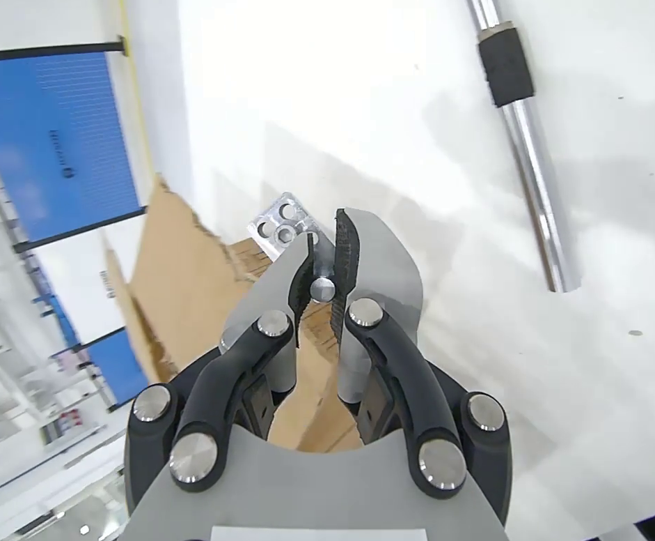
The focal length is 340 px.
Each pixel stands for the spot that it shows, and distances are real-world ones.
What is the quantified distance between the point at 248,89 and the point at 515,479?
0.426 m

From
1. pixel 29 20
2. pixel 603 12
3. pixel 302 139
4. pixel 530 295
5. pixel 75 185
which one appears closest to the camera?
pixel 603 12

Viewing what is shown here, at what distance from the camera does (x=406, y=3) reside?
0.575ft

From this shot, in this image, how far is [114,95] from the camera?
2.342m

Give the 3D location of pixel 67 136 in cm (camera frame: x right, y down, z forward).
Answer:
(-192.1, -96.3, 230.0)

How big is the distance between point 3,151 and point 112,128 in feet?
2.317

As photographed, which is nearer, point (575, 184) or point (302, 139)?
point (575, 184)

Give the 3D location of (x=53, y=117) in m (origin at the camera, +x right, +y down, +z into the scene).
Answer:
(-1.943, -1.060, 2.177)

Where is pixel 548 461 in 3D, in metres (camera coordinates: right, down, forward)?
(0.155, 0.135, 0.235)

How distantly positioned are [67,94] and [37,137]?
36.8 centimetres

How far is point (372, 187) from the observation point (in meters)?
0.257

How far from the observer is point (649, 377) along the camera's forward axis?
0.165 metres

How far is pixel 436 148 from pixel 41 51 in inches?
114.42

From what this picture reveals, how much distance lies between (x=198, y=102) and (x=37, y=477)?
3.897 metres

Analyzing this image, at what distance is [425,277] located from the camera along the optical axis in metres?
0.254

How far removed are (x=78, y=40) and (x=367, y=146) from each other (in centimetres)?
285.9

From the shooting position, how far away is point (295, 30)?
24.9 cm

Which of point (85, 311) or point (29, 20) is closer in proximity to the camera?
point (29, 20)

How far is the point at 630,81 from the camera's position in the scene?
12.0 cm

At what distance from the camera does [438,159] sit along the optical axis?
20.5cm

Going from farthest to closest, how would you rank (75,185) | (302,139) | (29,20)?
(75,185) → (29,20) → (302,139)

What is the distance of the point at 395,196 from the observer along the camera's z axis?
9.59 inches

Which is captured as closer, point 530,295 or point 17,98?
point 530,295
